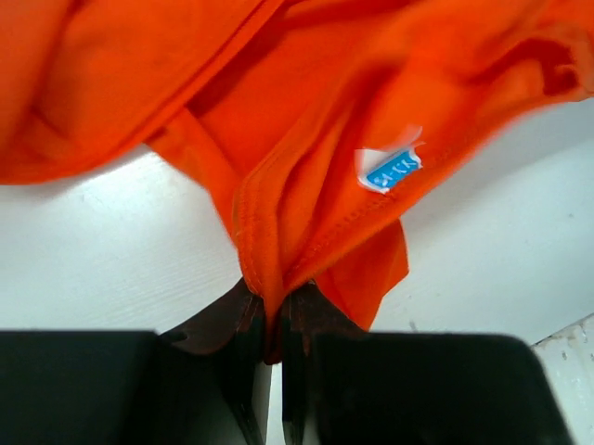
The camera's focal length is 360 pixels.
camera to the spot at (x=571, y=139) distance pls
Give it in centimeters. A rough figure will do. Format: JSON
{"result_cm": 33}

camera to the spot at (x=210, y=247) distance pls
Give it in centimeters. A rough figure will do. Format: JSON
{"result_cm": 28}

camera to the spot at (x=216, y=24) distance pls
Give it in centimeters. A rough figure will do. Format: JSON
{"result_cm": 24}

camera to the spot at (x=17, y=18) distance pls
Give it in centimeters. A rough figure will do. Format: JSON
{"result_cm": 23}

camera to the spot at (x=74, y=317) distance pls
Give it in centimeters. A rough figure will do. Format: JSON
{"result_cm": 26}

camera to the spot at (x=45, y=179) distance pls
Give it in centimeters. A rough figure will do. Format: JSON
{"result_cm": 25}

